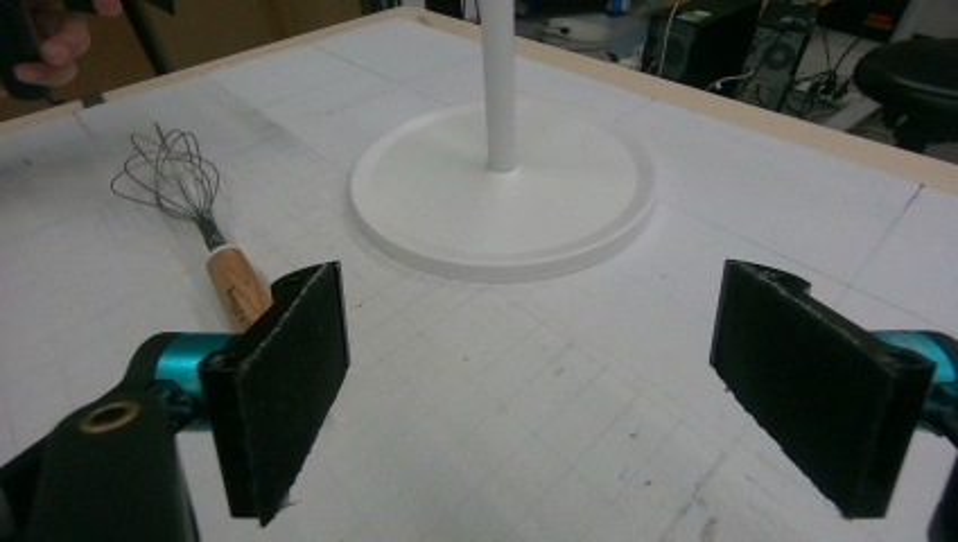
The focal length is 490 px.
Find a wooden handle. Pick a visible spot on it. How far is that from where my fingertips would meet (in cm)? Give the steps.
Where the fingertips would meet: pixel (517, 299), depth ~ 11.2 cm
Wooden handle: pixel (245, 301), depth ~ 23.9 cm
Ahead = object depth - fingertip depth = 23.9 - 11.2 = 12.7 cm
Right of the fingertips ~ -12.2 cm
Down from the fingertips ~ 0.9 cm
Distance = sqrt(ahead**2 + right**2 + down**2) = sqrt(12.7**2 + (-12.2)**2 + 0.9**2) = 17.6 cm
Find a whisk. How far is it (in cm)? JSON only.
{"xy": [168, 179], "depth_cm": 37.2}
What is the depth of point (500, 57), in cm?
28.3
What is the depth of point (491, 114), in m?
0.310
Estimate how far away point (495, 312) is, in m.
0.254
